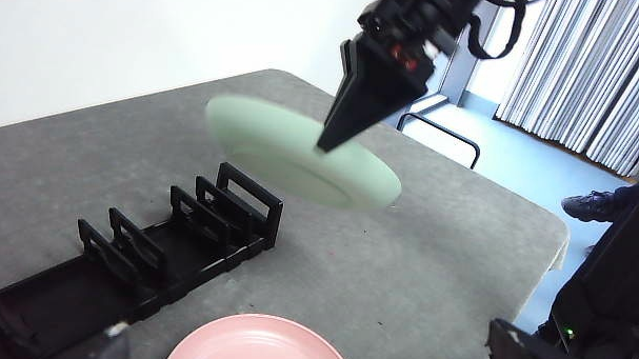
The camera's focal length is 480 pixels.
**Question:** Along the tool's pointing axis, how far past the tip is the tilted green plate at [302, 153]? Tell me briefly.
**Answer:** The tilted green plate: 11.9 inches.

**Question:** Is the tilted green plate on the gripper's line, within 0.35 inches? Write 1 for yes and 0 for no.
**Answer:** 0

